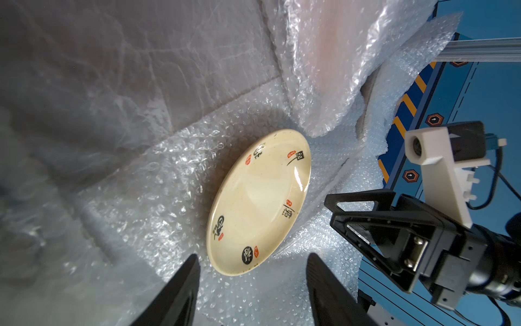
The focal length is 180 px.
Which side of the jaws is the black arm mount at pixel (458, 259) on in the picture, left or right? right
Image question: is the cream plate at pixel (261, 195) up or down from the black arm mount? up
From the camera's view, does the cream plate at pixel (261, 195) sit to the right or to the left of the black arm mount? left
